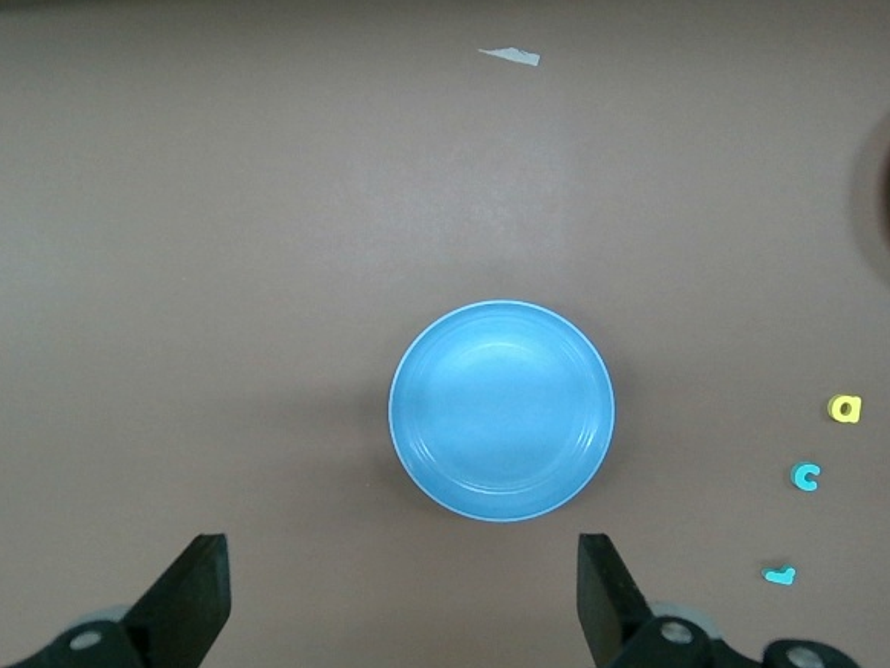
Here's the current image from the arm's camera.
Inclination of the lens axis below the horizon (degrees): 85
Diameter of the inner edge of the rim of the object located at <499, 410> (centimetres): 19
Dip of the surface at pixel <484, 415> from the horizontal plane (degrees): 1
